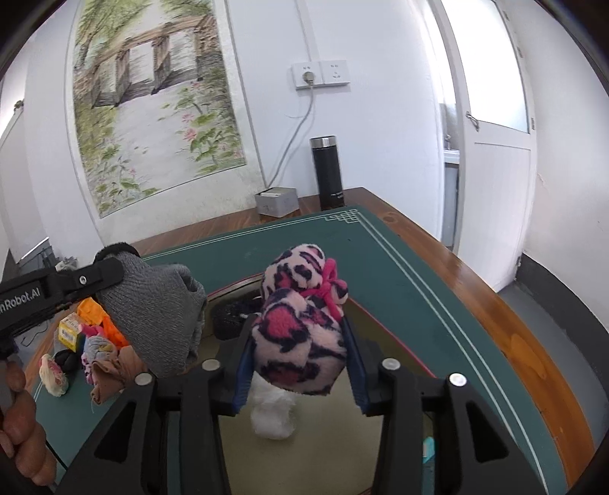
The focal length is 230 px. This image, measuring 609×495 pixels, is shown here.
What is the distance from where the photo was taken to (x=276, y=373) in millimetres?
91

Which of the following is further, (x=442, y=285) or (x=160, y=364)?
(x=442, y=285)

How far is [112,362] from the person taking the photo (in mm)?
177

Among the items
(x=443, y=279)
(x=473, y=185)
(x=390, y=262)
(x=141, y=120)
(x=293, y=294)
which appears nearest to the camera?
(x=293, y=294)

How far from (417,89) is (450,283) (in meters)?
0.723

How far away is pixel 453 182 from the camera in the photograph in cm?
136.0

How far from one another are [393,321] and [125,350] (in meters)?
0.323

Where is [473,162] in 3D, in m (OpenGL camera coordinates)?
(0.630, 0.352, -0.617)

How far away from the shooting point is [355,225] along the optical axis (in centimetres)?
48.9

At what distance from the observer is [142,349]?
0.378ft

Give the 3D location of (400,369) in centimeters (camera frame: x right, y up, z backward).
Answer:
(3.6, -3.9, -7.1)

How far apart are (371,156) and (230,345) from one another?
30.34 inches

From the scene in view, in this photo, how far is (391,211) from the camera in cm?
53.0

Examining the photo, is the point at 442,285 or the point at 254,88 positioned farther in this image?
the point at 254,88

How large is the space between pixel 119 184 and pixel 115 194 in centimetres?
4.3

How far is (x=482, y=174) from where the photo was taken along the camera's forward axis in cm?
65.2

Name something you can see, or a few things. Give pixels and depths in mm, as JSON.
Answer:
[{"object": "red tin", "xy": [336, 438], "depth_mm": 152}, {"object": "grey sock", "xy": [160, 320], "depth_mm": 121}, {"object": "white wad", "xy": [272, 412], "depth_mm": 151}]

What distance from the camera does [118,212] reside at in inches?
26.91
